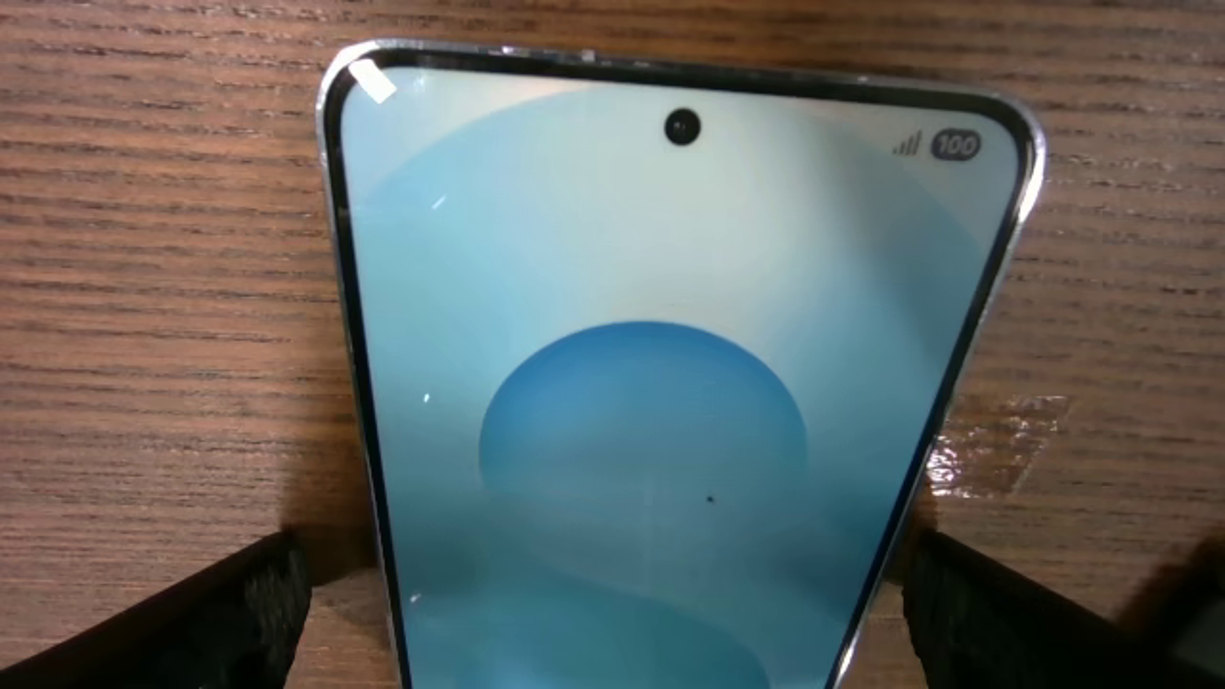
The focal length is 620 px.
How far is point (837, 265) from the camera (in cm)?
6.8
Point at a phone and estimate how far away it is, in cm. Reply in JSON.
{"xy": [670, 251], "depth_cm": 6.7}
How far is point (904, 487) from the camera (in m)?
0.084
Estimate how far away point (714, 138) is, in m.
0.062
